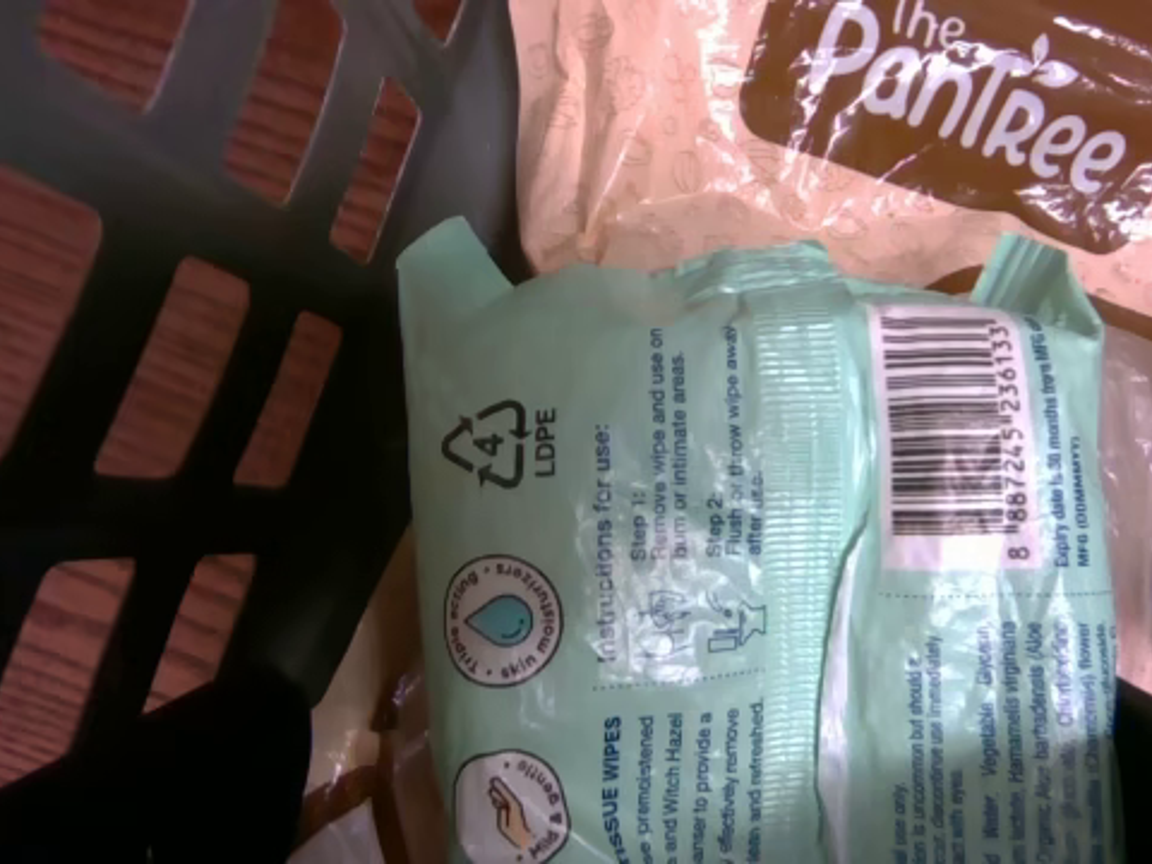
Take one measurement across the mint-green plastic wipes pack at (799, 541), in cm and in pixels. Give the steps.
True size ≈ 6.8 cm
Endpoints: (421, 541), (1107, 541)
Size in pixels = 1107 - 421 = 686 px
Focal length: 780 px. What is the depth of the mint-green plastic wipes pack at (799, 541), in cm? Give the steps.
Distance = focal length × true size / size in pixels = 780 × 6.8 / 686 = 7.7 cm
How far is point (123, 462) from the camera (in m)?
0.087
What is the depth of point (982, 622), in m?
0.074
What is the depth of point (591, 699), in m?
0.071
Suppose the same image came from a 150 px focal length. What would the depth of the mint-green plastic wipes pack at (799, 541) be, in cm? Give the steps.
Distance = focal length × true size / size in pixels = 150 × 6.8 / 686 = 1.5 cm
